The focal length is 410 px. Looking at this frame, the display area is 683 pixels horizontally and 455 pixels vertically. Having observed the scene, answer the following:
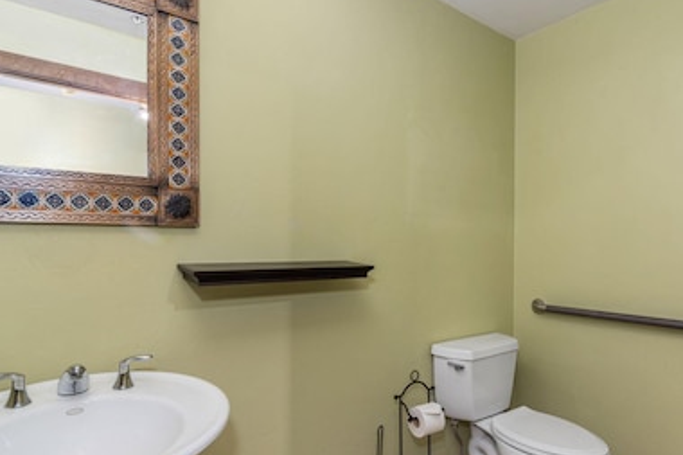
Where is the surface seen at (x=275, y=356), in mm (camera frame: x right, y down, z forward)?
(-205, 445, 1412)

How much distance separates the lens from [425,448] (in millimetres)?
1724

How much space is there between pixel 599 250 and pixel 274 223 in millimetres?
1435

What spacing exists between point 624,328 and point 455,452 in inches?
37.8

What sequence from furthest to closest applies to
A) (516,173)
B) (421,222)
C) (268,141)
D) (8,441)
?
(516,173)
(421,222)
(268,141)
(8,441)

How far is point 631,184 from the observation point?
1.61m

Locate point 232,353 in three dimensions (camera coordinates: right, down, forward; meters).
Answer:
(-0.33, 0.41, 1.34)

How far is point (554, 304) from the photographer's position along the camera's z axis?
6.16ft

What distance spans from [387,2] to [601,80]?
1026 millimetres

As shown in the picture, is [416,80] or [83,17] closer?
[83,17]

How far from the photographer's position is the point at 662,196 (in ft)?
4.96

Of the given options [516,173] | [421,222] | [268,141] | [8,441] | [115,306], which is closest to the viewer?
[8,441]

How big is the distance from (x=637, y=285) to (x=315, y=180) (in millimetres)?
1416

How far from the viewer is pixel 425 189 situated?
178cm

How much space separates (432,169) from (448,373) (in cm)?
90

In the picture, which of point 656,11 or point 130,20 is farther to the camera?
point 656,11

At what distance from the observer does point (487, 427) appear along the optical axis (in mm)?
1621

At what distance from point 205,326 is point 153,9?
0.92 meters

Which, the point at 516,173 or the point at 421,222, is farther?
the point at 516,173

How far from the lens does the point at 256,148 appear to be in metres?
1.42

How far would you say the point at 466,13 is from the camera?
1.95 metres

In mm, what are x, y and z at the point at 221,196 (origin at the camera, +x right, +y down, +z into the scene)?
(-353, -87, 1359)

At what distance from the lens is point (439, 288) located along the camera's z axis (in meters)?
1.80
